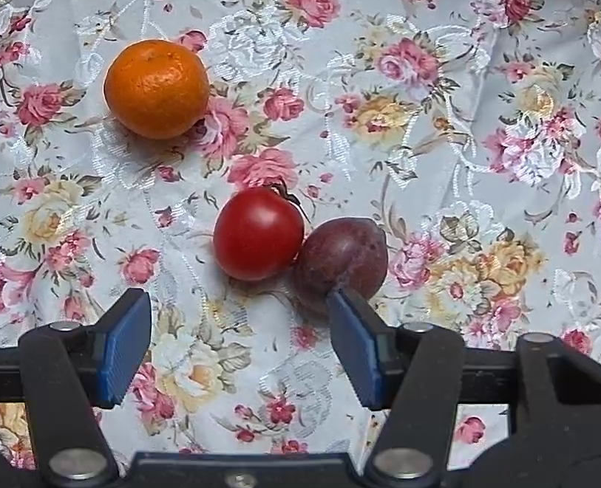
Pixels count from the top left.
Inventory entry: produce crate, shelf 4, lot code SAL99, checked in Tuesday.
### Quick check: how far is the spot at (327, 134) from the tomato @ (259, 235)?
2.5 inches.

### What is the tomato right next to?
The tomato is right next to a dark purple, plum-like fruit.

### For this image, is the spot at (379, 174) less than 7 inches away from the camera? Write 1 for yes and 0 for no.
0

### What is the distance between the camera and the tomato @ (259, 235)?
8.3 inches.

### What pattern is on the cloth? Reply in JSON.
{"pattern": "floral"}

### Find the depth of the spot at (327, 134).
9.6 inches.

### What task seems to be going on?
A gripper seems to be reaching to pick up produce from a cloth-covered surface.

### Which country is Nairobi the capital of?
Kenya

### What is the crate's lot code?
SAL99

